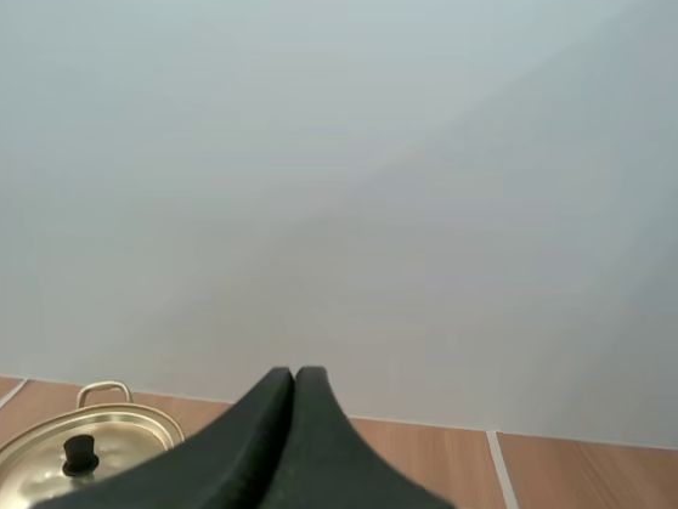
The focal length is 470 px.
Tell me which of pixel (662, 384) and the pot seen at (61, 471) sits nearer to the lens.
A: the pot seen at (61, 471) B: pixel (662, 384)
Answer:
A: the pot seen at (61, 471)
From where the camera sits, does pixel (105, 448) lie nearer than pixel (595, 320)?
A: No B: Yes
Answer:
B: Yes
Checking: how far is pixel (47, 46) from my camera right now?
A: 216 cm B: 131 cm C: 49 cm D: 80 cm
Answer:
C: 49 cm
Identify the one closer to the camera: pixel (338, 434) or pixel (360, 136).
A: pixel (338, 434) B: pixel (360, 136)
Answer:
A: pixel (338, 434)
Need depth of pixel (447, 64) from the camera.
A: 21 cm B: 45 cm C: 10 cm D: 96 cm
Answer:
B: 45 cm
